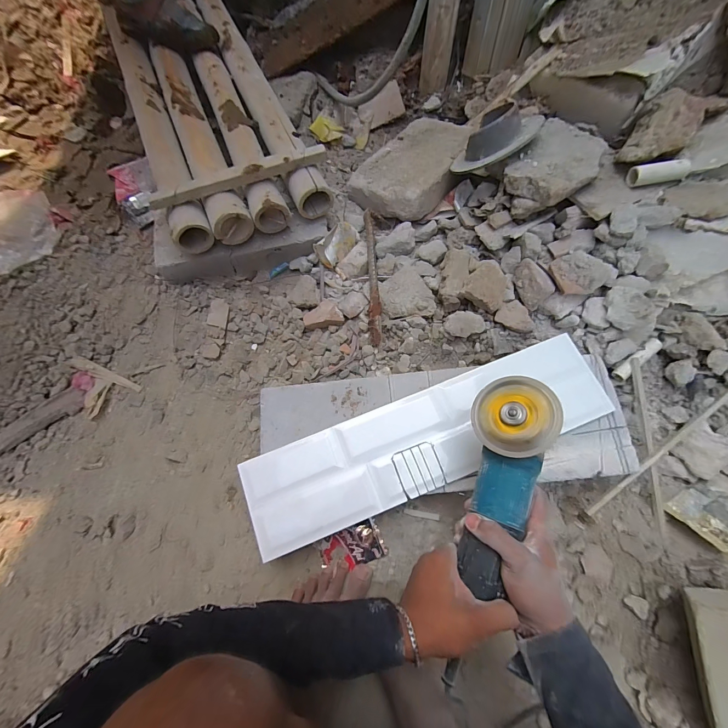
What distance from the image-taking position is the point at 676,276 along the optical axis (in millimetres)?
545

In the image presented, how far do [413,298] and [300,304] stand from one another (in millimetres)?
243

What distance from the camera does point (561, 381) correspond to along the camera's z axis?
0.540m

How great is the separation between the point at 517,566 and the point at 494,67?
3.589 feet

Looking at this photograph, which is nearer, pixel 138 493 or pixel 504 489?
pixel 504 489

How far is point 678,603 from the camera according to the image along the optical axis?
1.594 feet

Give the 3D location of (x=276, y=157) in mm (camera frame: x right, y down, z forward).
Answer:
(-174, -412, 640)

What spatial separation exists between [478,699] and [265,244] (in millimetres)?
883

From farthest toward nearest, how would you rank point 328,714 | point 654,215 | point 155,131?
point 155,131 → point 654,215 → point 328,714

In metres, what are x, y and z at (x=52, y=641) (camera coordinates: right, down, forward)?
(-0.423, 0.377, 0.436)

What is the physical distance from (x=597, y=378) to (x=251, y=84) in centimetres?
96.9

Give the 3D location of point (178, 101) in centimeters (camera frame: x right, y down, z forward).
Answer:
(-41.6, -59.1, 72.1)

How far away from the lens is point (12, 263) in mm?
775

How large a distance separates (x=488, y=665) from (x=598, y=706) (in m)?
0.257

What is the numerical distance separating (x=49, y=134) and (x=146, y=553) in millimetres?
1300

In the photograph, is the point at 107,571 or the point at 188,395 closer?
the point at 107,571

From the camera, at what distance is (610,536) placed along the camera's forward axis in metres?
0.540

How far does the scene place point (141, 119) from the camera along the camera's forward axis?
70.7cm

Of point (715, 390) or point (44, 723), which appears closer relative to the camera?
point (44, 723)

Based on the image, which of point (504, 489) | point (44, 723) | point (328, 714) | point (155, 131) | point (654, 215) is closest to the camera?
point (44, 723)

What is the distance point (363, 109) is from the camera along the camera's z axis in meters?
0.899

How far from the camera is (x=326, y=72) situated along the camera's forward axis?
3.003 feet

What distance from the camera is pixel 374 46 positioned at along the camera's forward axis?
2.955 ft
